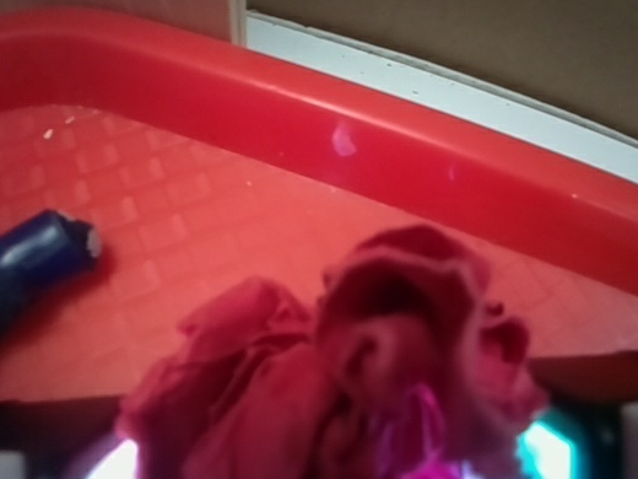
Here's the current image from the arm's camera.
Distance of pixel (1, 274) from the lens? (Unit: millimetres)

Looks like 64 mm.

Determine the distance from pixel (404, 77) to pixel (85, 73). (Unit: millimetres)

Just about 90 mm.

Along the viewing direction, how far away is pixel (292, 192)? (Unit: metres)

Its depth is about 0.096 m.

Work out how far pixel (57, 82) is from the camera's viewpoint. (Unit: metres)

Looks like 0.094 m.

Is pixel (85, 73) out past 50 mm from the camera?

Yes.

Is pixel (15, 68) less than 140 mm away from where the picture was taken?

Yes.

